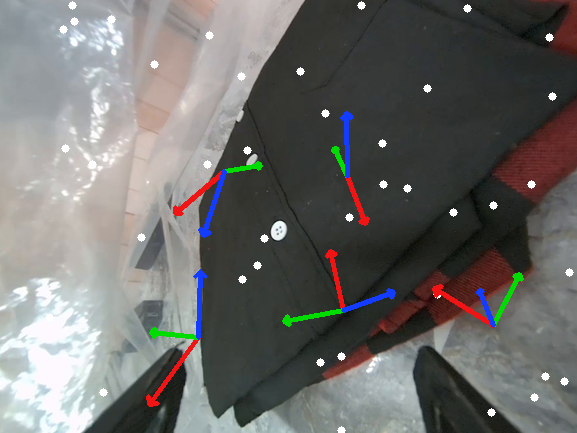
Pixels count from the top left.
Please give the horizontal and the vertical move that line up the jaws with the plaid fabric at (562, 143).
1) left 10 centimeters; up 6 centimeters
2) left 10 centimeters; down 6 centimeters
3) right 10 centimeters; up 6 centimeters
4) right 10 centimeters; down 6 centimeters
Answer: 3)
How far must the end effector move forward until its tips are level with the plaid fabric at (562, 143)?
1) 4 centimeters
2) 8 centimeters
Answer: 1)
